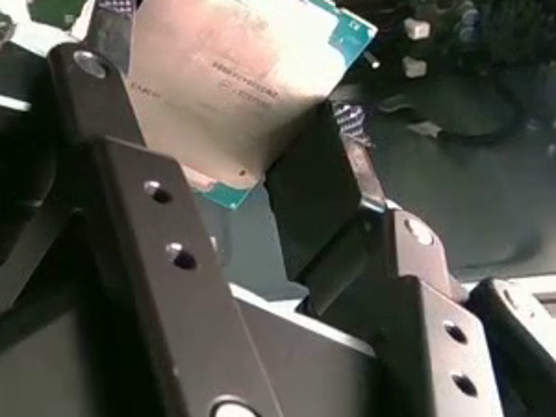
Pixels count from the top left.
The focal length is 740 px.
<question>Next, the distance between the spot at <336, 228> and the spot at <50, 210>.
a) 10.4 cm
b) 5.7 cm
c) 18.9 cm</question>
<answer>b) 5.7 cm</answer>
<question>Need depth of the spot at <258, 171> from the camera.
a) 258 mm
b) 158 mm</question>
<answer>b) 158 mm</answer>
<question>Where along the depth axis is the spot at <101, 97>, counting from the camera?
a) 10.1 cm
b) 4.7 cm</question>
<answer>a) 10.1 cm</answer>
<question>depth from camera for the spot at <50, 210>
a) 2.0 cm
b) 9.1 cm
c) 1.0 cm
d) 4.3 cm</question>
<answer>b) 9.1 cm</answer>
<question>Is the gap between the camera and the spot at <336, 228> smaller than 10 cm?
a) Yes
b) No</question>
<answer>b) No</answer>
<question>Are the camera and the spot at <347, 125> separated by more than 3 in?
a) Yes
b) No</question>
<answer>a) Yes</answer>
